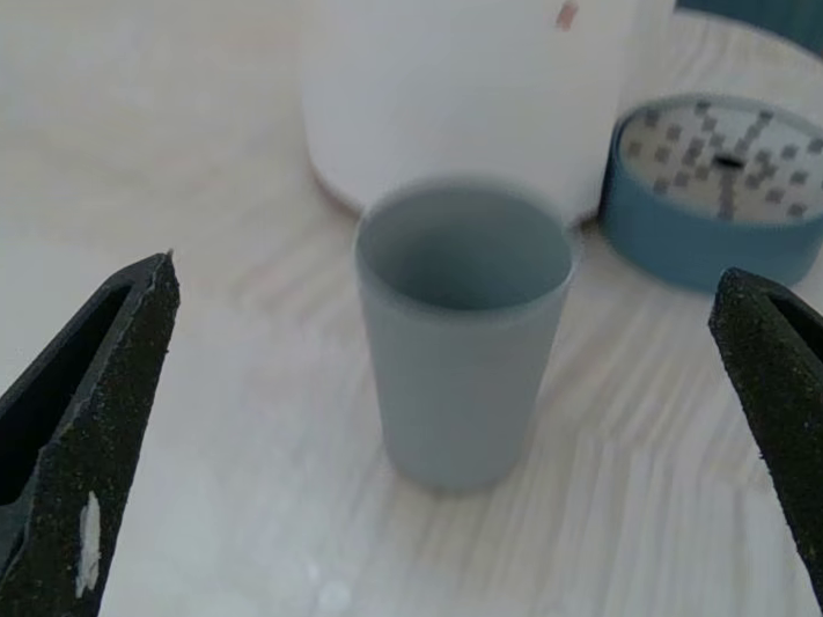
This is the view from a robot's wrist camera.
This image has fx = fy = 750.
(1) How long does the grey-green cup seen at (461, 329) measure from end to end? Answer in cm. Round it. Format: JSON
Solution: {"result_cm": 13}
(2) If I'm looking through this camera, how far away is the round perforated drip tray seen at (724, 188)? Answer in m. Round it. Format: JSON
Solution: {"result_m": 0.40}
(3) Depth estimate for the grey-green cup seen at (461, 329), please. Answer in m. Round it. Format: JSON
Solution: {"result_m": 0.25}
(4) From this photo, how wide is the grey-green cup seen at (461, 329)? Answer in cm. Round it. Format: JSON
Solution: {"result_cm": 7}
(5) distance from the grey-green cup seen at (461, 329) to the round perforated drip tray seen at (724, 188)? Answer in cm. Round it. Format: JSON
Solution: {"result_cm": 23}
